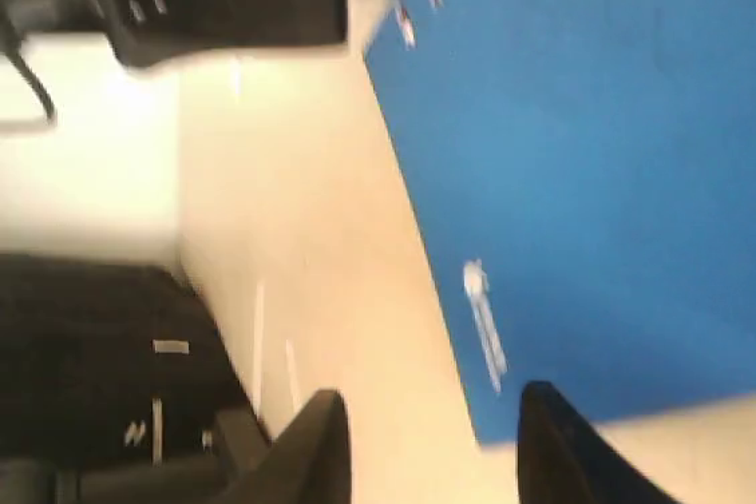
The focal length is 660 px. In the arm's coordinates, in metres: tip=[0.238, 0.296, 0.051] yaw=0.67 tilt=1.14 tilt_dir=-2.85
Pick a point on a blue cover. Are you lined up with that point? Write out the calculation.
Blue cover: at (625, 138)
Where the gripper would land, going straight down: (644, 403)
Error right in the image ~ -0.003 m
Error up in the image ~ 0.059 m
Image right, in the arm's axes = (cos(yaw), sin(yaw)) = (cos(0.67), sin(0.67)) = (0.784, 0.621)
Image up, in the arm's axes = (-sin(yaw), cos(yaw)) = (-0.621, 0.784)
Move = error right * image right + error up * image up = -0.003 * (0.784, 0.621) + 0.059 * (-0.621, 0.784) = (-0.039, 0.044) m
Target = tip + move = (0.238, 0.296) + (-0.039, 0.044) = (0.199, 0.340) m
Length of the move = sqrt((-0.039)**2 + 0.044**2) = 0.059 m
Lined up (within 0.02 m)? 0.059 >= 0.02, so no
